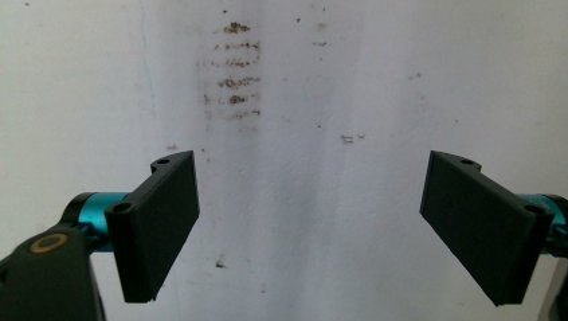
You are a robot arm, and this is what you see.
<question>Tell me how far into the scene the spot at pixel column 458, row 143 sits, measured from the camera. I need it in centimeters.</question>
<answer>That's 19.9 cm.</answer>
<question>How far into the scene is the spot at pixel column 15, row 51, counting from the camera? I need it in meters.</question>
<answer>That's 0.203 m.</answer>
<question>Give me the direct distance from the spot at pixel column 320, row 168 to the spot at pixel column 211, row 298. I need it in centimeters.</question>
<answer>Somewhere around 15.0 cm.</answer>
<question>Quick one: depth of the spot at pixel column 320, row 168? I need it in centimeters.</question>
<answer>21.1 cm.</answer>
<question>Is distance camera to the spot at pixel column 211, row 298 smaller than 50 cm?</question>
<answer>Yes.</answer>
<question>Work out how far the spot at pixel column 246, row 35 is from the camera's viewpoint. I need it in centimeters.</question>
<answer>That's 18.9 cm.</answer>
